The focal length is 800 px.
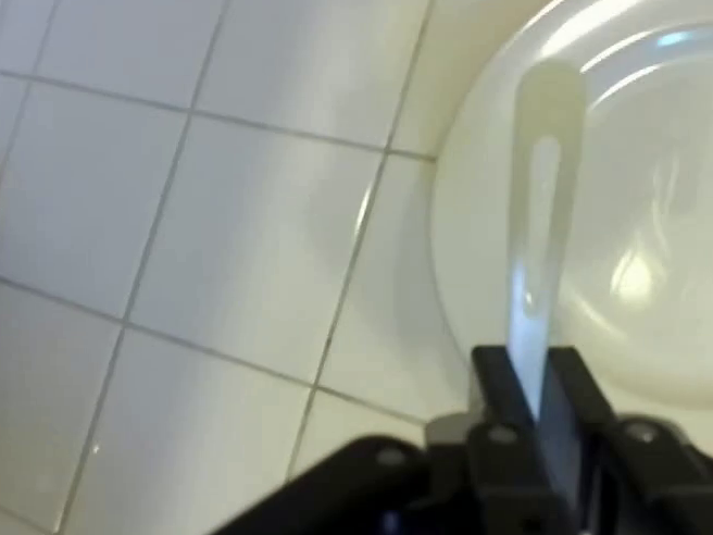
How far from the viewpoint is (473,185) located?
0.33m

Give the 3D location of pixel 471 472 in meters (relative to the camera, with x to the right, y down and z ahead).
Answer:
(0.017, 0.030, 0.115)

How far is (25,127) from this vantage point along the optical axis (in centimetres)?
46.0

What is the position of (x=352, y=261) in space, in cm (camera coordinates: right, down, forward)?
(-0.2, -0.3, 36.6)

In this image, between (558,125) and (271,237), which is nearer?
(558,125)

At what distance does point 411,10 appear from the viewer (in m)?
0.38

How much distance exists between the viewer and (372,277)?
1.184ft

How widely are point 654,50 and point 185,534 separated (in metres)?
0.30

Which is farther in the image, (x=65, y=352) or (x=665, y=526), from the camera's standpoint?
(x=65, y=352)

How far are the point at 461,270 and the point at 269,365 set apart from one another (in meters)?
0.11

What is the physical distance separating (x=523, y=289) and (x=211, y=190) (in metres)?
0.26

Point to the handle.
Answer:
[552, 95]

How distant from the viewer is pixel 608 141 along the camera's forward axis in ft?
1.06

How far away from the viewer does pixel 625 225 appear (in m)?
0.32

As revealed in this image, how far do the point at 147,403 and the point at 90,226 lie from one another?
0.335ft

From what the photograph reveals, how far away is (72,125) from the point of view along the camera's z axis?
44.7 centimetres

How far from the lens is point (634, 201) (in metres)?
0.32

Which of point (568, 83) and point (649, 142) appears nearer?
point (568, 83)
